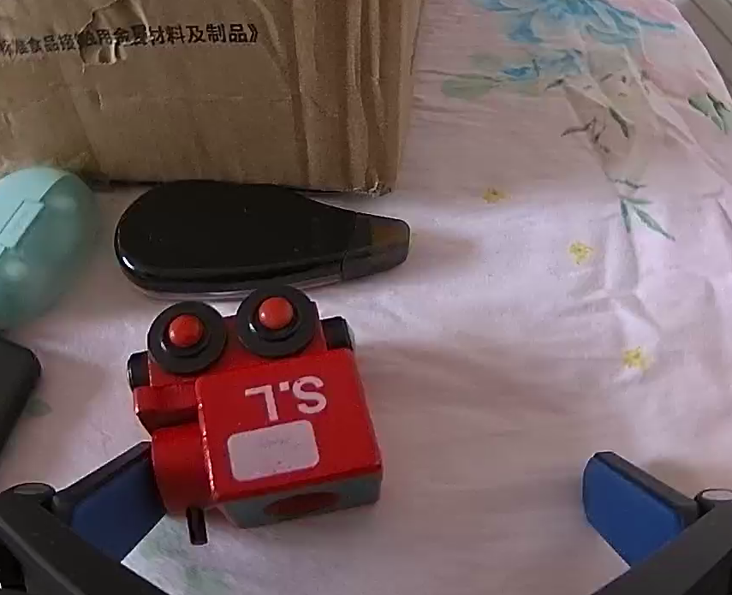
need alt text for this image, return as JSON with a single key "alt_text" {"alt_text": "Open gripper with blue pads beside a red toy vehicle on a floral sheet, with a black object and cardboard box behind"}
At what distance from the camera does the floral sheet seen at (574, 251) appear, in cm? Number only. 18.6
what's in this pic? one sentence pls A red toy vehicle lies on its side between two blue-padded gripper fingers on a floral sheet, with a glossy black object and a cardboard box behind it.
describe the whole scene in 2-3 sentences A gripper with blue-padded fingers is open over a pale pink floral sheet, with a red toy vehicle lying on its side by the left finger. Behind the toy is a glossy black teardrop-shaped object, and a rounded teal item is partly visible at the left edge. A worn cardboard box with Chinese printing stands at the back.
